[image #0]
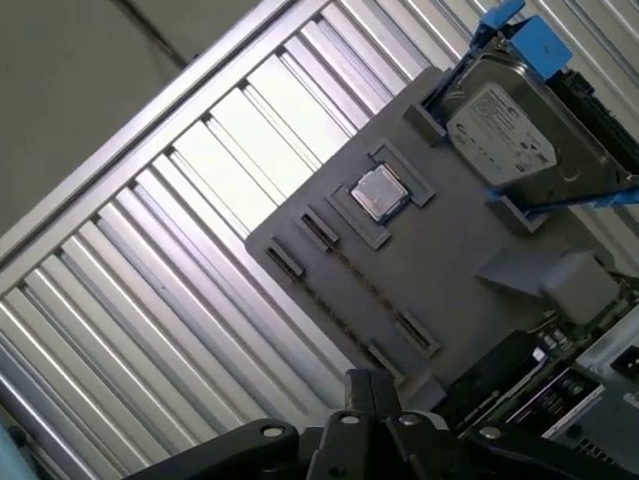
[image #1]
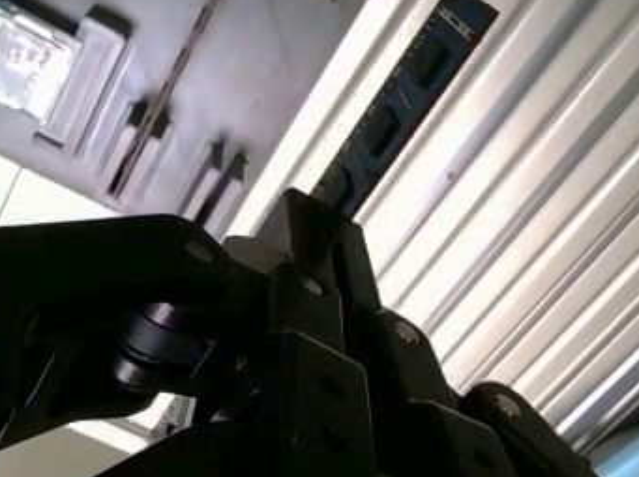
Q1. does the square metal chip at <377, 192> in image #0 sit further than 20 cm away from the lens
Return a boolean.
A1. true

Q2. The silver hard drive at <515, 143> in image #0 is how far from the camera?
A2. 27.7 cm

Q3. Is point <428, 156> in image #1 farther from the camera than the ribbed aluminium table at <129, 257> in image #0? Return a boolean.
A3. false

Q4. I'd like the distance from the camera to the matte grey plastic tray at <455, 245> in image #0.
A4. 36.8 cm

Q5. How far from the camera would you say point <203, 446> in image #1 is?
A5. 8.3 cm

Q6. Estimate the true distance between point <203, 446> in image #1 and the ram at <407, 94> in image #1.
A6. 8.5 cm

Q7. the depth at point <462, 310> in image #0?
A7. 36.8 cm

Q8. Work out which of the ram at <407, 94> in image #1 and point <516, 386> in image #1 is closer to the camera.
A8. the ram at <407, 94> in image #1

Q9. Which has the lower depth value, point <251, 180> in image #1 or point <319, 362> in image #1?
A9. point <319, 362> in image #1

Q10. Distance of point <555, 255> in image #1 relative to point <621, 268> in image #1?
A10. 3.4 cm

